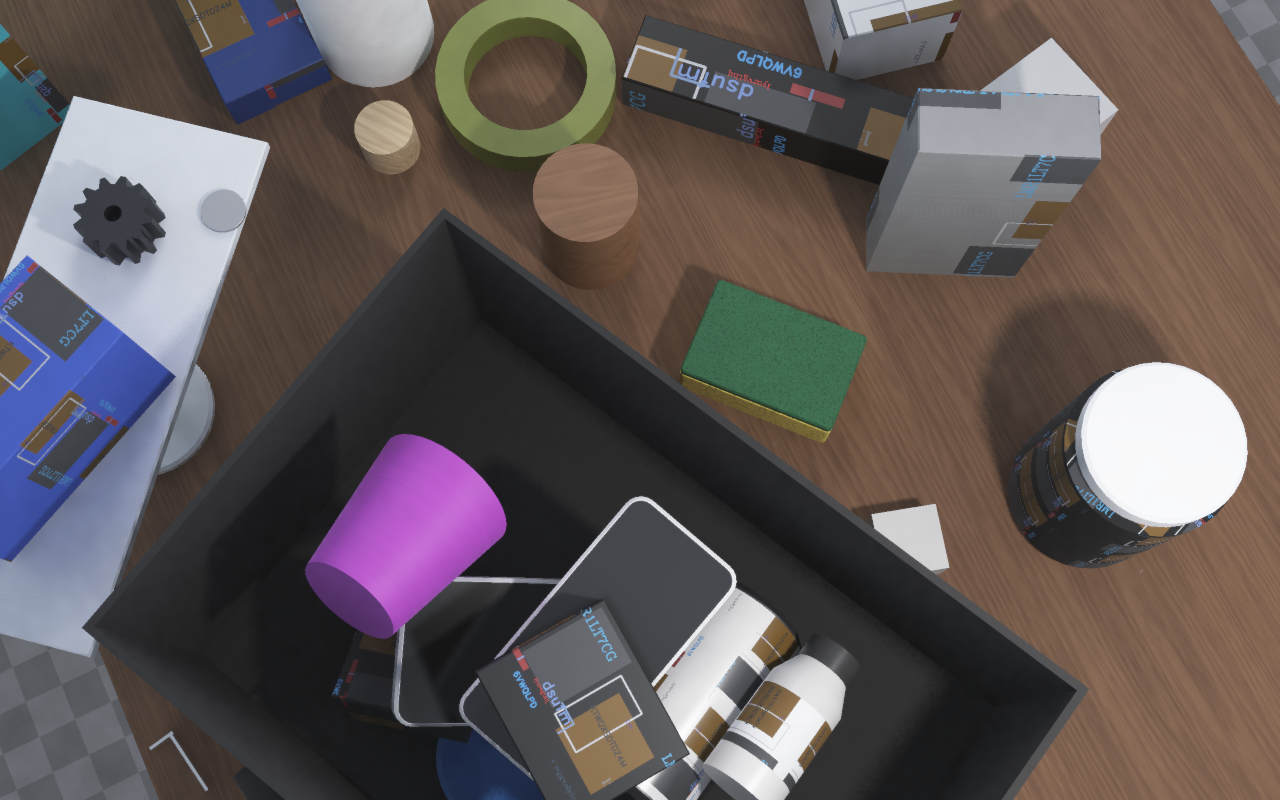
Length of the straight line joining the bottle at pixel (x=784, y=723) and the coin at pixel (x=223, y=211)? Give it in cm.
~39.7 cm
distance from camera to the gear at pixel (x=119, y=220)? Give it in cm.
~76.1 cm
Which is nearer to the camera, would you say: the bottle at pixel (x=784, y=723) or the spot at pixel (x=643, y=284)?
The bottle at pixel (x=784, y=723)
What's the distance from my viewpoint to the coin at pixel (x=223, y=211)? Give it in cm.
~78.3 cm
Find the distance between the hex key at pixel (x=183, y=754) and the camera. Give it in cm.
~82.0 cm
I need to know: is the spot at pixel (x=629, y=679) nearer the camera than the spot at pixel (x=551, y=569) is?
Yes
how far the gear at pixel (x=119, y=220) from the hex key at pixel (x=183, y=754)
Give it in cm.
~29.8 cm
Give me the depth of the spot at pixel (x=560, y=695). Give it in cm.
~69.0 cm
